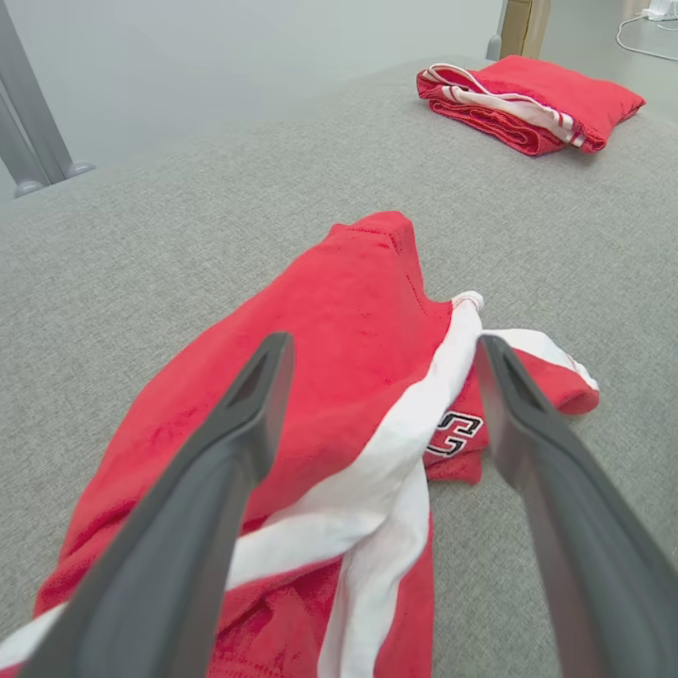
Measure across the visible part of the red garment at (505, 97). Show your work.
Physical size ≈ 18.4 cm
Endpoints: (422, 71), (610, 131)
Apparent size = √((610 - 422)² + (131 - 71)²) = 197 px
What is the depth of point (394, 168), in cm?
37.1
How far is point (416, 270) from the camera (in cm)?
24.6
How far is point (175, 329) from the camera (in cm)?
24.7
